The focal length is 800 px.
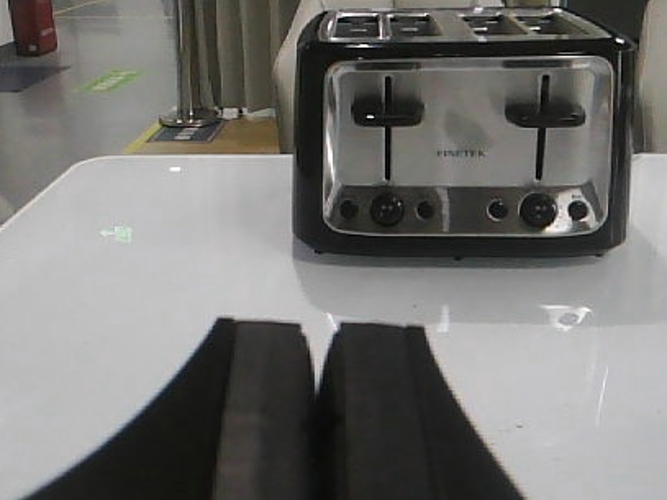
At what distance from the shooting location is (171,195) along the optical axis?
812 mm

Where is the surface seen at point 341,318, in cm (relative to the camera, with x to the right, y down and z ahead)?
(0.6, 4.8, 56.5)

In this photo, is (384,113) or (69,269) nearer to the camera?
(384,113)

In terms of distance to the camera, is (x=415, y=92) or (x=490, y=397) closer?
(x=490, y=397)

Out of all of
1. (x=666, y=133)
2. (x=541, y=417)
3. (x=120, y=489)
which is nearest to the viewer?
(x=120, y=489)

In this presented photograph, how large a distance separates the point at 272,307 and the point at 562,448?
0.23m

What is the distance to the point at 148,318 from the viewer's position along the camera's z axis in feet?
1.87

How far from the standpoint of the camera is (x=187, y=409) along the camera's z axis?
0.09 metres

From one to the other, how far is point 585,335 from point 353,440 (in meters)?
0.48

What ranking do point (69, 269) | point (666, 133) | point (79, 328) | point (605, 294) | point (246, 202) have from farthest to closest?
1. point (666, 133)
2. point (246, 202)
3. point (69, 269)
4. point (605, 294)
5. point (79, 328)

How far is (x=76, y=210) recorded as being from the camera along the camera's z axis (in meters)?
0.78

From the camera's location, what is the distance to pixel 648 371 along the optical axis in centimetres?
49.8

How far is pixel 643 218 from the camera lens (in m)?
0.73

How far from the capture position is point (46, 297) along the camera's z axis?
1.970 ft

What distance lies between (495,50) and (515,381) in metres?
0.25

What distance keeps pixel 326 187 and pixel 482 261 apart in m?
0.14

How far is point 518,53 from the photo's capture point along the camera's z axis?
0.58 metres

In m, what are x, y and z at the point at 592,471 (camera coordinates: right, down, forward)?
(0.129, 0.110, 0.413)

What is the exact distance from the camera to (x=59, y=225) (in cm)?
73.9

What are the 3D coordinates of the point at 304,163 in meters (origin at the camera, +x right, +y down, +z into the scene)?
(-0.023, -0.069, 0.630)

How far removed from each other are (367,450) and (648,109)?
1273mm

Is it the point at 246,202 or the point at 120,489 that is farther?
the point at 246,202

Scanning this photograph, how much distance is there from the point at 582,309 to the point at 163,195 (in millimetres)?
433
